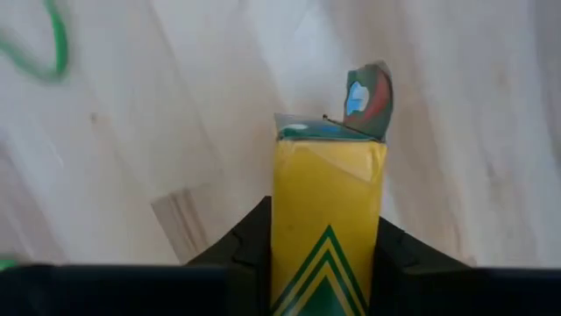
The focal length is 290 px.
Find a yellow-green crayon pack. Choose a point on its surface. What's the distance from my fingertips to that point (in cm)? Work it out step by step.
Where the fingertips would meet: pixel (307, 207), depth ≈ 10.9 cm
Yellow-green crayon pack: pixel (330, 153), depth ≈ 6.9 cm
Forward = object depth - fingertip depth = 6.9 - 10.9 = -4.0 cm
Right of the fingertips ≈ 0.2 cm
Down from the fingertips ≈ -2.0 cm
Straight-line distance = sqrt(forward^2 + right^2 + down^2) = sqrt((-4.0)^2 + 0.2^2 + (-2.0)^2) = 4.5 cm
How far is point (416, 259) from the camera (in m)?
0.06
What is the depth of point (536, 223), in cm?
19.1
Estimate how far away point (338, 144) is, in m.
0.07
